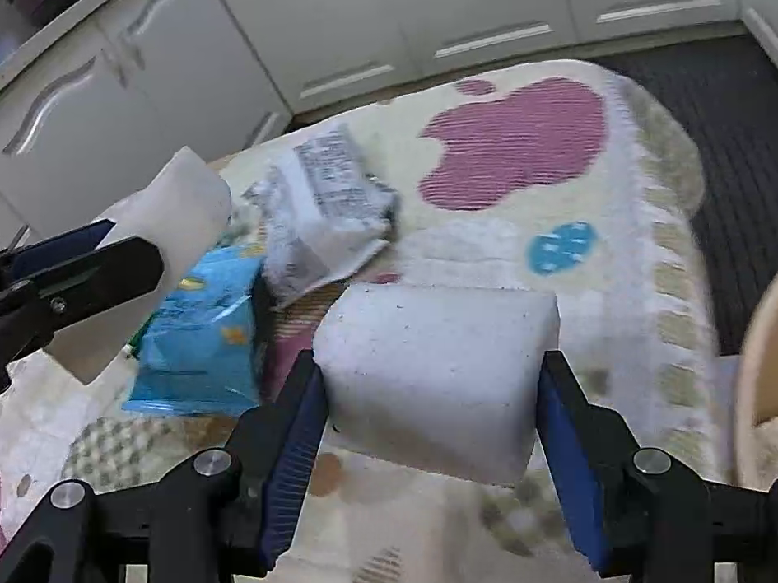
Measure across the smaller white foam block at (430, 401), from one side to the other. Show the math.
Physical span ≈ 4.5 cm
Opposite edges: (425, 469), (439, 287)
Apparent span = √((439 - 425)² + (469 - 287)²) = 183 px
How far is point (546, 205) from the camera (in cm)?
25.9
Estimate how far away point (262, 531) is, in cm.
6.5
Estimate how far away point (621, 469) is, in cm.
7.3
